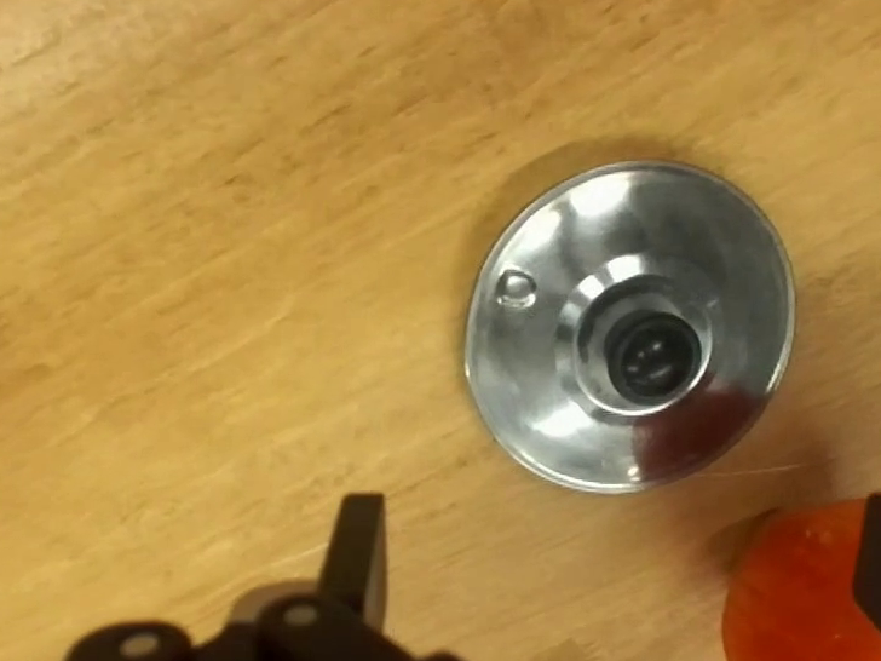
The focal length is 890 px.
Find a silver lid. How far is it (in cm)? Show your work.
Location: (631, 321)
Opposite edges: (629, 162), (629, 490)
Apparent span = 490 - 162 = 328 px
Real span: about 9.1 cm
Depth = focal length * real span / apparent span = 890 * 9.1 / 328 = 24.7 cm
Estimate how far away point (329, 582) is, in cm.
12.3
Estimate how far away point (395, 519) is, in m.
0.260
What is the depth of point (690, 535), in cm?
27.5
